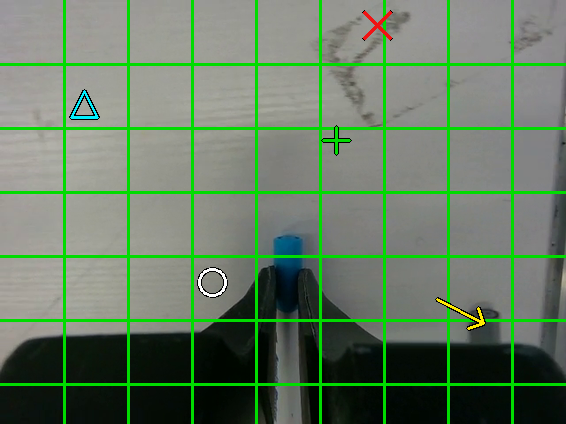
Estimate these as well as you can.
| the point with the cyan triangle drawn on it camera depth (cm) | 14.1 |
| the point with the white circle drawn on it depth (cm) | 15.8 |
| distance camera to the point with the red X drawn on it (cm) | 14.2 |
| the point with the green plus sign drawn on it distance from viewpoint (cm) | 14.9 |
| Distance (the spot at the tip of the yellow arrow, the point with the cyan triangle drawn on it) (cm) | 20.1 |
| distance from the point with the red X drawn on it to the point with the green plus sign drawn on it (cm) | 5.0 |
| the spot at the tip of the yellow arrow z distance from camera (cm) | 16.1 |
